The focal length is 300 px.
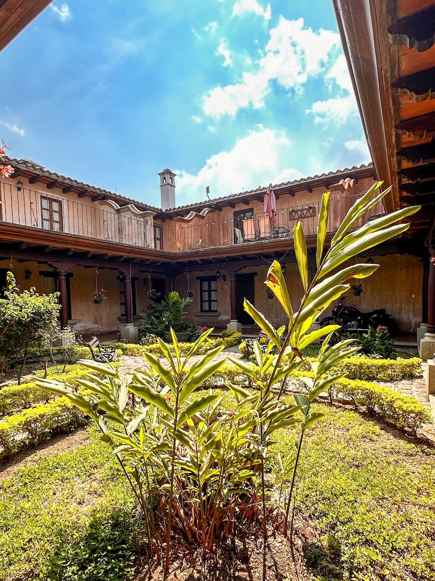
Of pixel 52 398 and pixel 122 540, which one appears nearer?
pixel 122 540

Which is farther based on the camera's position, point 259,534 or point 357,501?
point 357,501

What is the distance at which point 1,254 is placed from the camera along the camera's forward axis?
28.8 feet

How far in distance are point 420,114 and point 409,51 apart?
1.05 metres

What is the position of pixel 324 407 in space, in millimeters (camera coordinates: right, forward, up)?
(1846, 5208, -2058)

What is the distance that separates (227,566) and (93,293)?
1305 cm

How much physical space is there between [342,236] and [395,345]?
33.1 ft

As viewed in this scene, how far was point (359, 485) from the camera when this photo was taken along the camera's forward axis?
285cm

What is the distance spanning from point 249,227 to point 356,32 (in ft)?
41.0

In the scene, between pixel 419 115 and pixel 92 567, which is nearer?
pixel 92 567

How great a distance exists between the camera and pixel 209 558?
1932 mm

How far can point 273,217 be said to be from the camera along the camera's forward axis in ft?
41.4

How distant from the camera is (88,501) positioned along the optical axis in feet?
8.66

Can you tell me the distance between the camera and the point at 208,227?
14118 millimetres

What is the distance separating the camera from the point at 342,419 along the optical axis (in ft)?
15.3

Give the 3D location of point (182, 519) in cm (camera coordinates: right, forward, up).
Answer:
(-25, 199, -161)

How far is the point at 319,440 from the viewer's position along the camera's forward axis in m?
3.93

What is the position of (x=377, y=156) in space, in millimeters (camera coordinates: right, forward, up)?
(1922, 3938, 1585)

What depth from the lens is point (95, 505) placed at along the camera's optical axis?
2.56 meters

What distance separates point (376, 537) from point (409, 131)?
3.82 meters

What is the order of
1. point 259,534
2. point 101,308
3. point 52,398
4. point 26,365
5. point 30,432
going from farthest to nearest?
point 101,308 → point 26,365 → point 52,398 → point 30,432 → point 259,534

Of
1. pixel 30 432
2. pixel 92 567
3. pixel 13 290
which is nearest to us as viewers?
pixel 92 567

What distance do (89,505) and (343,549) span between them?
84.2 inches
